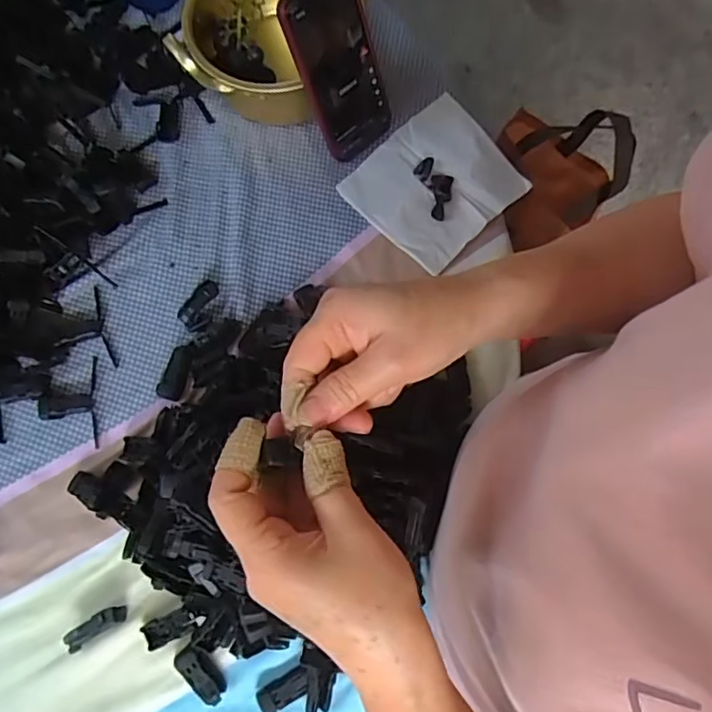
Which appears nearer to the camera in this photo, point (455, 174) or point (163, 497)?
point (163, 497)

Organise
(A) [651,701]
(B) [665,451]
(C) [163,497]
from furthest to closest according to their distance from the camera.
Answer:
(C) [163,497] > (B) [665,451] > (A) [651,701]

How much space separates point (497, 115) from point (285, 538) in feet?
5.193

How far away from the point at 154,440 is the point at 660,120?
1.625 m

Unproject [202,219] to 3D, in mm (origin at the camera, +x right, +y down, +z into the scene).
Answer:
(-155, -138, 576)

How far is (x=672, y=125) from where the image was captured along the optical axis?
155.9 cm

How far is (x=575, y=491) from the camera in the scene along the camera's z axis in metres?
0.228

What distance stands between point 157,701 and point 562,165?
0.907 m

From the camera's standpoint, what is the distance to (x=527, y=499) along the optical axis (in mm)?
268

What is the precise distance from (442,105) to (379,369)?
0.445 m

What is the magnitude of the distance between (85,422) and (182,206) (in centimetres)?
23.2

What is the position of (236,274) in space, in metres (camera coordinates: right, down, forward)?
(-0.116, -0.079, 0.557)

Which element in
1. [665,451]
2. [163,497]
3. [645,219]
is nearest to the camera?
[665,451]

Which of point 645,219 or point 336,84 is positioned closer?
point 645,219

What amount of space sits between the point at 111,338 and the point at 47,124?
243mm

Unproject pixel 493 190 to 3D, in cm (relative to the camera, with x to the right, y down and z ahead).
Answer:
(14.0, -16.8, 58.2)

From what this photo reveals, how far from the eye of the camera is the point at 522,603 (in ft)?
0.771

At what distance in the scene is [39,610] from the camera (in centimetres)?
47.3

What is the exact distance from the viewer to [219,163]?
0.591 metres

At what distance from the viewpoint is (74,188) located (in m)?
0.538

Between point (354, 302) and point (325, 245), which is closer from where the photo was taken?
point (354, 302)

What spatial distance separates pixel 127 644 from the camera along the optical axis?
46.1 cm

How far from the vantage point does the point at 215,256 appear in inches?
22.17
